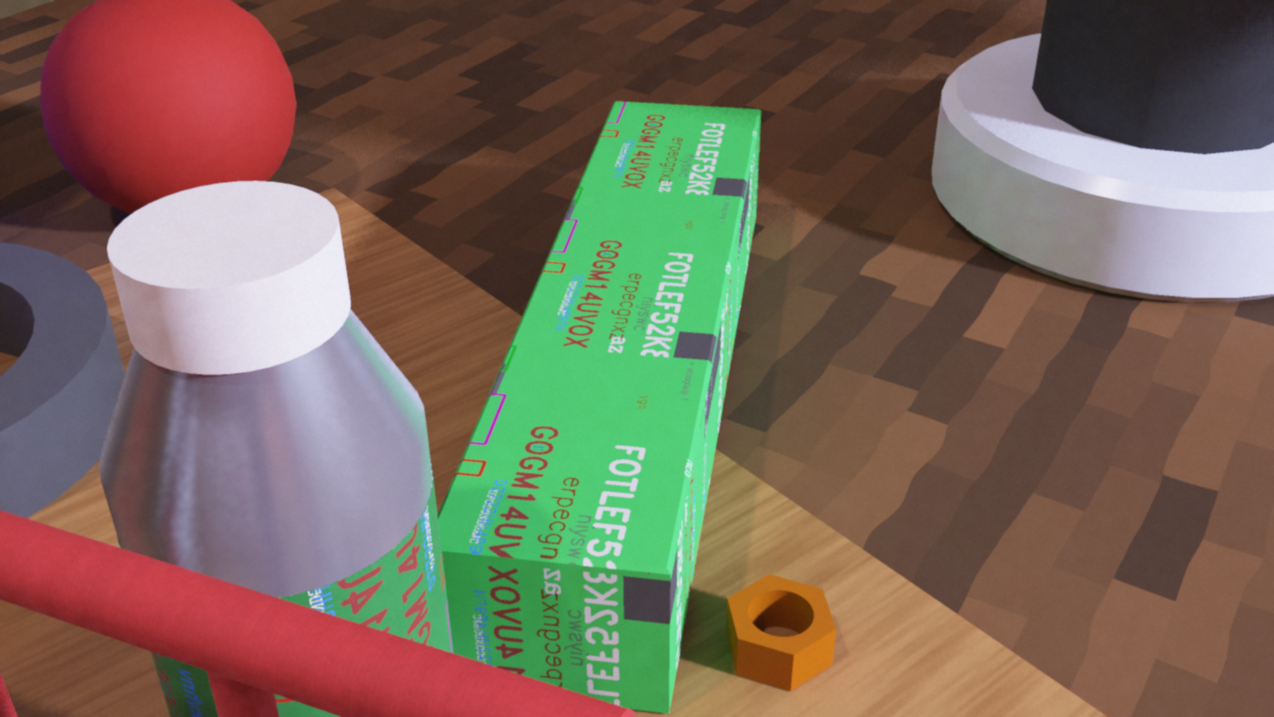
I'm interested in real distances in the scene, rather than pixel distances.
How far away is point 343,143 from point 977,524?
274 millimetres

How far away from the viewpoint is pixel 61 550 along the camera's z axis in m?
0.15

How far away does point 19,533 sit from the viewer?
14.9cm

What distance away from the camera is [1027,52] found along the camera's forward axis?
0.45m

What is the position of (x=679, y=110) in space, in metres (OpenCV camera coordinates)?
(0.013, -0.074, 0.395)

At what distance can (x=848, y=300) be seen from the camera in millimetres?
381

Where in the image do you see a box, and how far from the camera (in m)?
(609,416), 0.269 m

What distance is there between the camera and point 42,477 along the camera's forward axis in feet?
0.99

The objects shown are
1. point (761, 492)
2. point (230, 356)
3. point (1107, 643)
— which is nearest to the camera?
point (230, 356)

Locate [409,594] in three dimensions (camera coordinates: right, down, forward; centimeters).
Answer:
(-3.4, 3.6, 20.0)

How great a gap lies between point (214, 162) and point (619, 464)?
0.637ft

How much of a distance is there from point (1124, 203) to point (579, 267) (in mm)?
156

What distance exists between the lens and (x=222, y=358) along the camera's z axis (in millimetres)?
172

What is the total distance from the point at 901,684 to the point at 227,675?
15.4 centimetres

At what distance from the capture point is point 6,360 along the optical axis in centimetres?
35.3

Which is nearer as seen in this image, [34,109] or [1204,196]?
[1204,196]

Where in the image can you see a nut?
(783,611)

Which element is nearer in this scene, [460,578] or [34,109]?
[460,578]

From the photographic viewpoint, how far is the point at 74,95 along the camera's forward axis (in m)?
0.38
